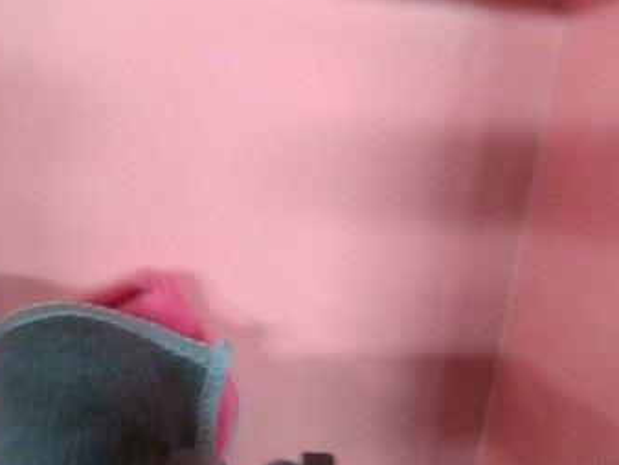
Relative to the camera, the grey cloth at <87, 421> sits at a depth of 177 mm.
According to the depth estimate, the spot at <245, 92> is 227 mm from the camera.
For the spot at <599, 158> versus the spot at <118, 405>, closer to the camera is the spot at <118, 405>.
